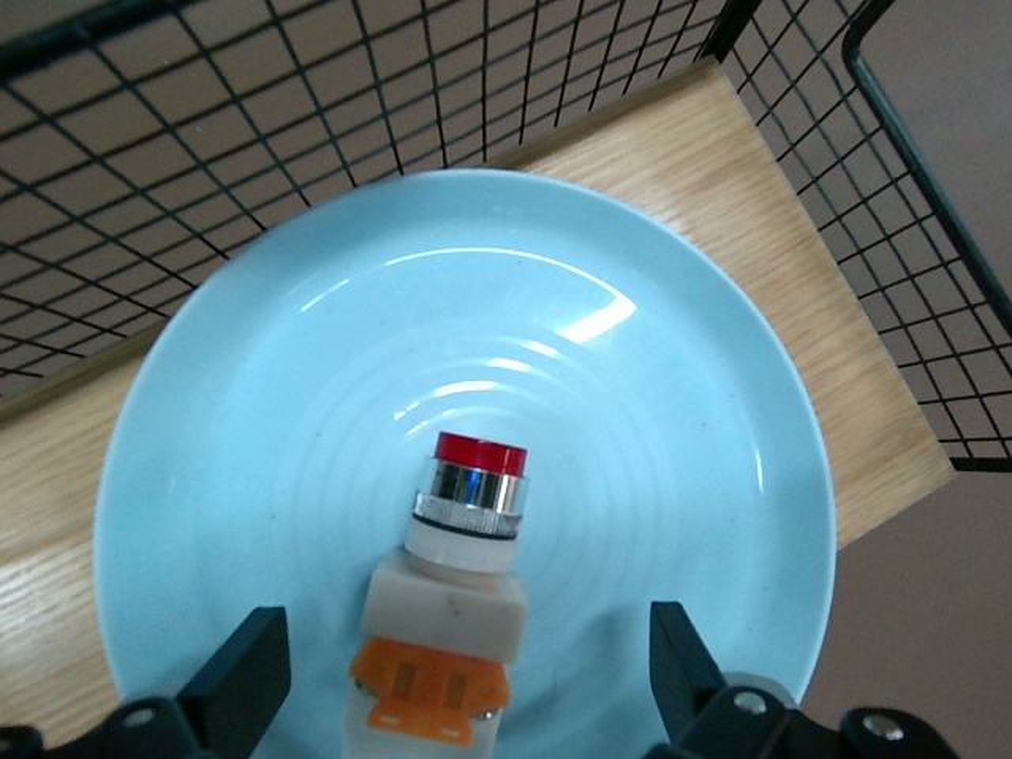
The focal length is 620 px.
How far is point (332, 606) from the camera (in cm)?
17.5
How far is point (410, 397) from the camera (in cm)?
18.6
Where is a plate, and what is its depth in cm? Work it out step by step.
Pixel: (222, 475)
Opposite edges: (105, 464), (826, 464)
Size in the image = 826 - 105 = 721 px
Real size ≈ 20.3 cm
Depth = focal length · real size / size in the image = 620 · 20.3 / 721 = 17.5 cm
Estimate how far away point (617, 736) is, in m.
0.18
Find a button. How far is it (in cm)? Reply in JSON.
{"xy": [459, 577], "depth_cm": 16.2}
